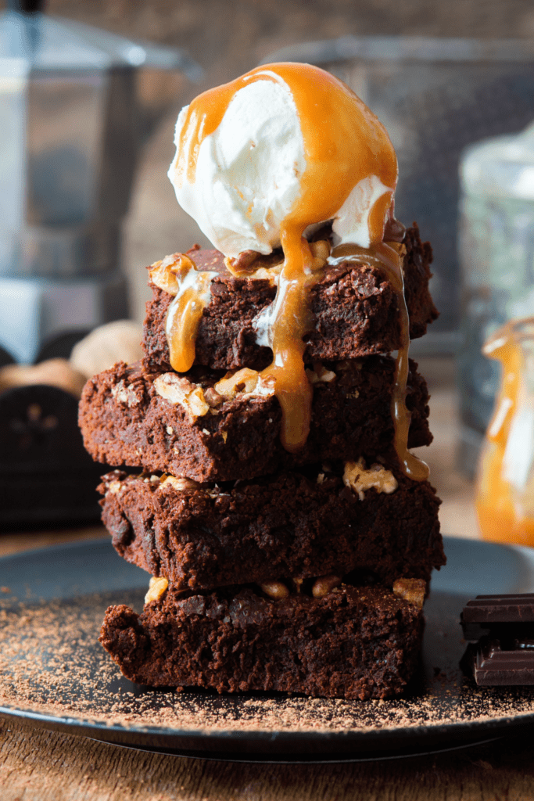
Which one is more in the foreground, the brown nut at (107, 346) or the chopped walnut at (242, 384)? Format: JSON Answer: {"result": "chopped walnut"}
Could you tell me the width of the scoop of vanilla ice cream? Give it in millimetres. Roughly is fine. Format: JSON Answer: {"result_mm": 48}
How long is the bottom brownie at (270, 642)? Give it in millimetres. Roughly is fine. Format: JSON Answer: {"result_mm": 74}
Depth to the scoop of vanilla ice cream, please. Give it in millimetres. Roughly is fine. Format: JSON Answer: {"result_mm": 325}
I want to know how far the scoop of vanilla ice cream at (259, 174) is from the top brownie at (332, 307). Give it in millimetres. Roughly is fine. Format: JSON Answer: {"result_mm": 34}
